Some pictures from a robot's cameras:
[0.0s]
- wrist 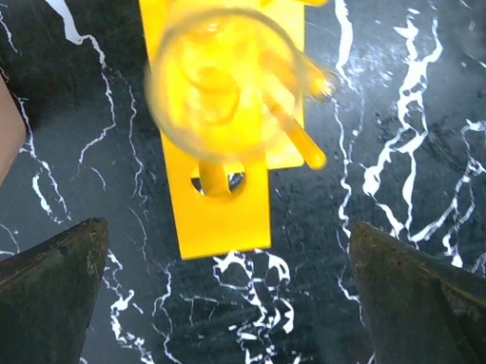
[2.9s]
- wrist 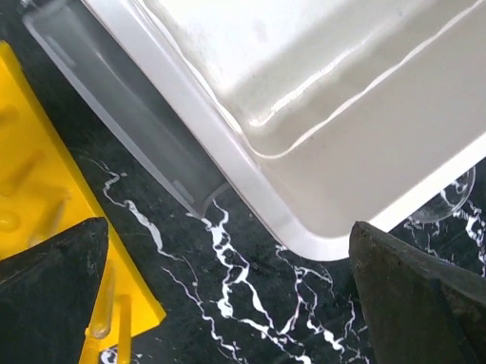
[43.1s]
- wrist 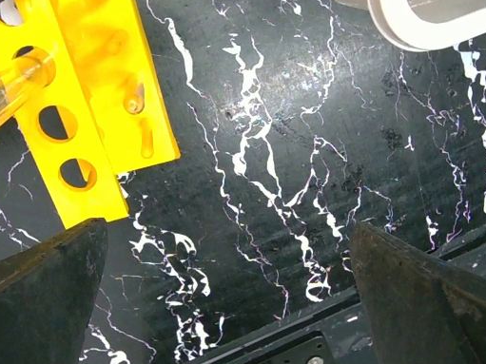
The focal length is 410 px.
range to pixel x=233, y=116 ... 34 cm.
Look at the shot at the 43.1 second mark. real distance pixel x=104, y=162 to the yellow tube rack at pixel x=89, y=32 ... 10 cm.
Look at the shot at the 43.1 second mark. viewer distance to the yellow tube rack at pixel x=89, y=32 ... 28 cm.
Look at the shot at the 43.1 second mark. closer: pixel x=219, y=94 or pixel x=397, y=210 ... Pixel x=219, y=94.
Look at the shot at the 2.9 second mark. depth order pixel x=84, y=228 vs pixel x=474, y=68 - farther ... Pixel x=474, y=68.
